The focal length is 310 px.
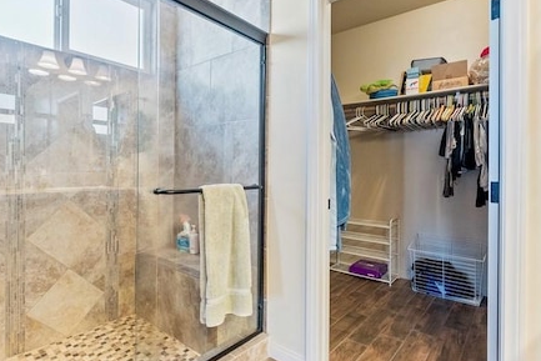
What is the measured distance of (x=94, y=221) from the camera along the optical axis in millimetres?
2242

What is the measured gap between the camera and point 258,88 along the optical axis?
6.37 ft

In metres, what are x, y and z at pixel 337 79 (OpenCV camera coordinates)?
(0.77, -1.16, 3.60)

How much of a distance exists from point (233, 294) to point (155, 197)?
0.74 meters

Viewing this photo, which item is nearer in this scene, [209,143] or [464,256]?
[209,143]

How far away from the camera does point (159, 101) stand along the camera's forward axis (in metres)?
2.13

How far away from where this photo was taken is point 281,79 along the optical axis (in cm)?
185

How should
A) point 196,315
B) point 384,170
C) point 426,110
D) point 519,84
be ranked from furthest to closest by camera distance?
point 384,170, point 426,110, point 196,315, point 519,84

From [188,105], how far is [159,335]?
155 cm

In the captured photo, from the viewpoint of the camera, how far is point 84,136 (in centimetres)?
221

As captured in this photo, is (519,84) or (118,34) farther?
(118,34)

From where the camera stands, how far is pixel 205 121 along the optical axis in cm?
219

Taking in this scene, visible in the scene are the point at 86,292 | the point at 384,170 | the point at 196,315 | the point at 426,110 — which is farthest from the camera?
the point at 384,170

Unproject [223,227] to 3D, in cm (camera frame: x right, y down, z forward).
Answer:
(-26, 26, 171)

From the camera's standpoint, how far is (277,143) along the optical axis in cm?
187

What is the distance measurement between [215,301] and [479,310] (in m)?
2.18

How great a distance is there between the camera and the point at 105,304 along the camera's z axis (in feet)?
7.47

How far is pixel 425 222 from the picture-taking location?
10.1 ft

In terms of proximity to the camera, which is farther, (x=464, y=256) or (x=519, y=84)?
(x=464, y=256)

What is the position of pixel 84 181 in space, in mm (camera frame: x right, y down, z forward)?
(-1328, 8, 2204)

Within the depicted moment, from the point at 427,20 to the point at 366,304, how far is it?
266 centimetres

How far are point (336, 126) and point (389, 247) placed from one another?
1.70 meters

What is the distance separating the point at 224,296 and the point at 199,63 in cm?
157
